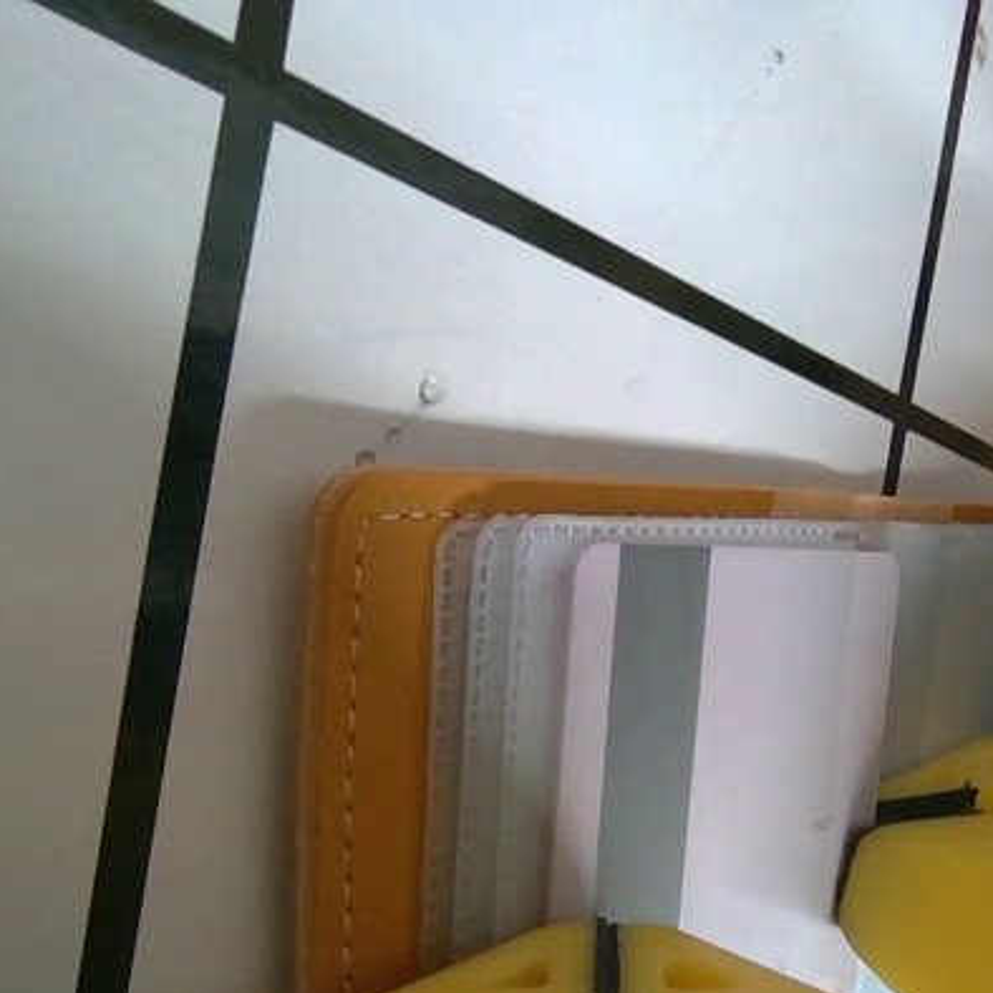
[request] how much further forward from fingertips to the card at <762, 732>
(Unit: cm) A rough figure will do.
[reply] 2 centimetres
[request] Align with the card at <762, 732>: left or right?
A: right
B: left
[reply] A
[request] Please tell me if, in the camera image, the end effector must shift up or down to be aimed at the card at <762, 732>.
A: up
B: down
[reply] A
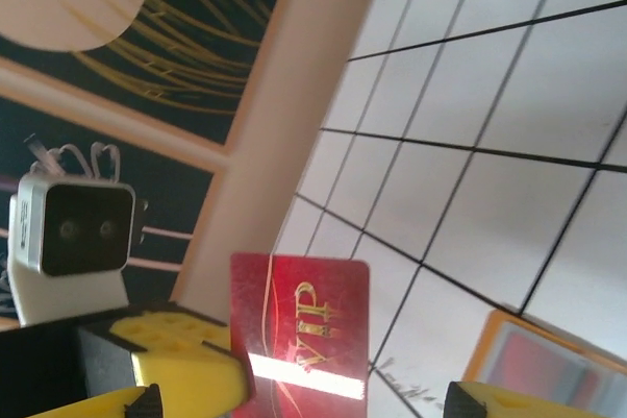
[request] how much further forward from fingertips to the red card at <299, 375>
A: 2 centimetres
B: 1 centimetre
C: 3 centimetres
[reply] C
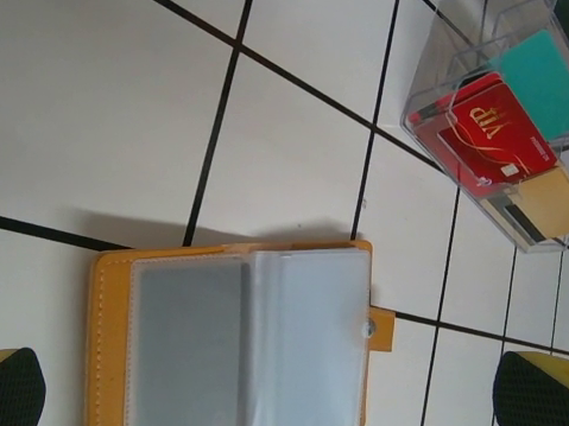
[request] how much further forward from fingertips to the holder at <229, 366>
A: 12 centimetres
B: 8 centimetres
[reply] B
